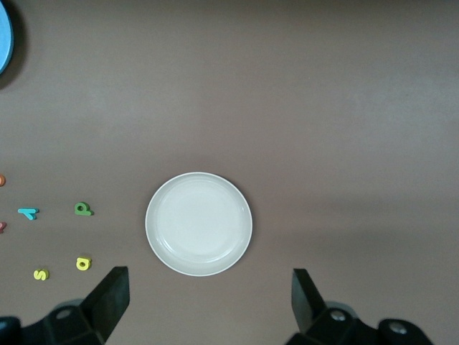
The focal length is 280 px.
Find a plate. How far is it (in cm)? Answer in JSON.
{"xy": [198, 219], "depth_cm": 53.2}
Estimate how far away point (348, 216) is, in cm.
52.7
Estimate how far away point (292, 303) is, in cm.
14.3
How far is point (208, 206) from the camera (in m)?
0.528
